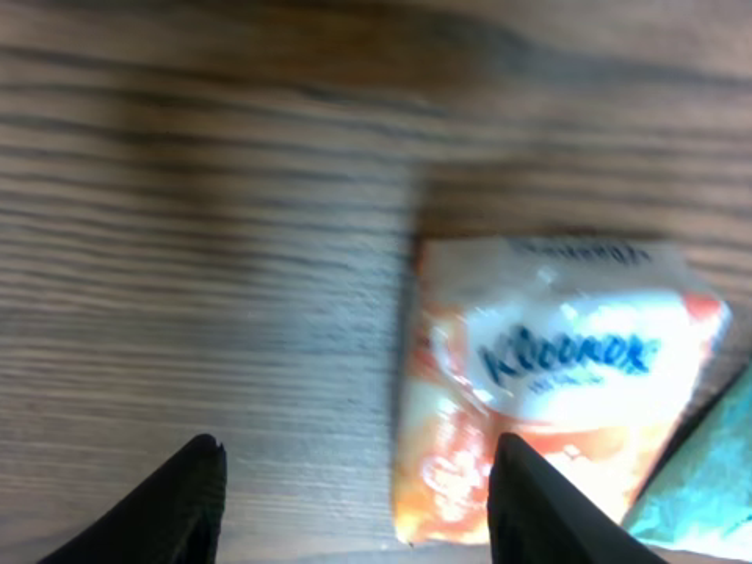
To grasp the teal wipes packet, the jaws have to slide right.
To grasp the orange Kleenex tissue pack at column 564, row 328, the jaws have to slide right.
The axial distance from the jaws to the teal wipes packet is 0.012 m.
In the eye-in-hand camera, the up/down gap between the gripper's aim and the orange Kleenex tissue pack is 0.027 m up.
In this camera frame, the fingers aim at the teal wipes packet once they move down.
